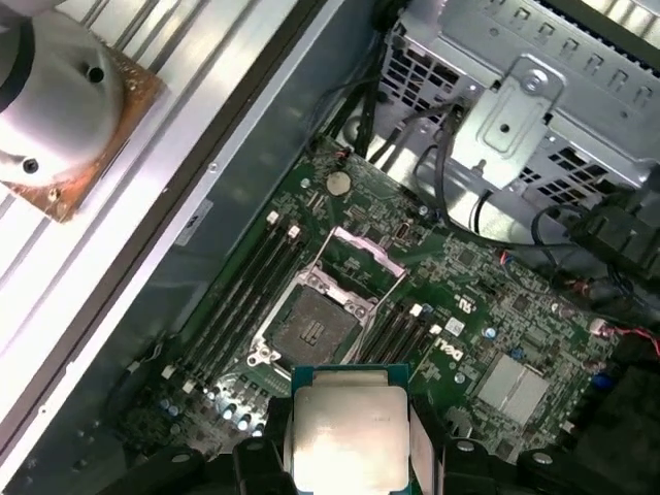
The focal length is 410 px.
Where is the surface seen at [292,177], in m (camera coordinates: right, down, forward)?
(-0.030, -0.062, 0.345)

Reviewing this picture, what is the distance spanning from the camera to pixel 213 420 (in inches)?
13.05

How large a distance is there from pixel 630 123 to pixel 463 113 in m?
0.105

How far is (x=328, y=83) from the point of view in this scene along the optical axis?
29.8 cm

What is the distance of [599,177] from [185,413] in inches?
14.11

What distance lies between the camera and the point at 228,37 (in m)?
0.373

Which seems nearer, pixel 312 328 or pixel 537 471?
pixel 537 471

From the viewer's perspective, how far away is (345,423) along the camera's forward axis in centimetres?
14.9

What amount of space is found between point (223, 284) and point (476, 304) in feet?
0.689

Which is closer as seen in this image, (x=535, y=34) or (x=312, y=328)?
(x=535, y=34)

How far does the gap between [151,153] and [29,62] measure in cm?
10.9

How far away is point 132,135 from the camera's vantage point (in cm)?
36.8

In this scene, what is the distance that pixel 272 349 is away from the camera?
0.332 metres

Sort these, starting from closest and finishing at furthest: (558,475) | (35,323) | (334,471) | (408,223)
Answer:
(558,475), (334,471), (408,223), (35,323)

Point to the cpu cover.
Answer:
(370,249)

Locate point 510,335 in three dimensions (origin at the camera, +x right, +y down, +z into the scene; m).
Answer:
(0.151, 0.069, 0.335)

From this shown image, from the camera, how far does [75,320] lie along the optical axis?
0.188 metres

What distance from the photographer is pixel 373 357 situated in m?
0.331
